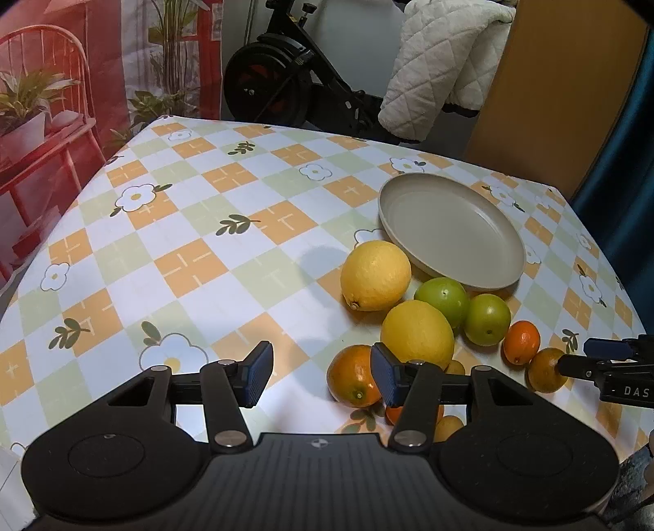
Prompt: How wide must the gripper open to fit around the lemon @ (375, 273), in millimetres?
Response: 57 millimetres.

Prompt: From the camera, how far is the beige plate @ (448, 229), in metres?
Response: 0.350 metres.

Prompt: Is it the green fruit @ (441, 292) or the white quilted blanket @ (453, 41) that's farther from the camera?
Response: The white quilted blanket.

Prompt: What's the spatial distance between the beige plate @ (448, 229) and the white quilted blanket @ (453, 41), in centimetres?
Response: 61.7 centimetres.

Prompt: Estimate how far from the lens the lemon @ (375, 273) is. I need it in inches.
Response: 9.1 inches.

